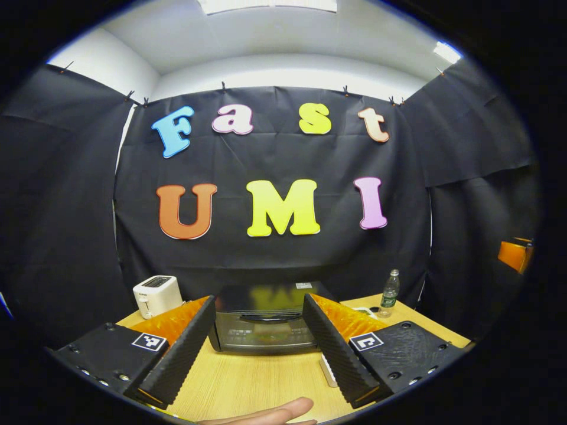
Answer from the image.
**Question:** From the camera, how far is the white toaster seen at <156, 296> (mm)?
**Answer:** About 439 mm

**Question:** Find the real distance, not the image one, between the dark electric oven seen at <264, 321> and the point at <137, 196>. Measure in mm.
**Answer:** About 857 mm

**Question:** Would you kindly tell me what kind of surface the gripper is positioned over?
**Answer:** It is over a light wood-coloured table.

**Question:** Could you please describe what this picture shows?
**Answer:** A fisheye view shows a two-jawed gripper over a table with a dark oven-like appliance, a white appliance and a bottle, in front of black curtains decorated with colourful letters.

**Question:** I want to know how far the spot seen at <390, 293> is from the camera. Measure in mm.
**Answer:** About 496 mm

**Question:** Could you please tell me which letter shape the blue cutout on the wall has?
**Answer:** The blue cutout is shaped like the letter F.

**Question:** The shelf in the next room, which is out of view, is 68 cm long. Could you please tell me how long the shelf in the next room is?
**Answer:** The shelf in the next room is 68 cm long.

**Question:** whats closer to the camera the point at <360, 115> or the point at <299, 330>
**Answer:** The point at <299, 330>

